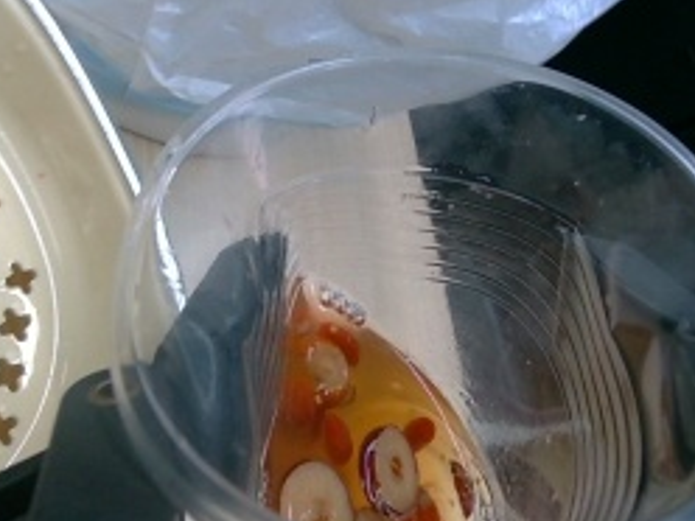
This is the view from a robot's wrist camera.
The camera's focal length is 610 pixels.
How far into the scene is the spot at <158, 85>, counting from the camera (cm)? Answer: 24.5 centimetres.
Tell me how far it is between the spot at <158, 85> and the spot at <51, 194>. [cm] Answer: 11.1 centimetres.
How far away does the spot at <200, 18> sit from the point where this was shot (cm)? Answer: 22.2 centimetres.
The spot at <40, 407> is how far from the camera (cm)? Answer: 13.6 centimetres.
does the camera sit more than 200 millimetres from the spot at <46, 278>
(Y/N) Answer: N.
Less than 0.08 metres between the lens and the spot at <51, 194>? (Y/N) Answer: N.
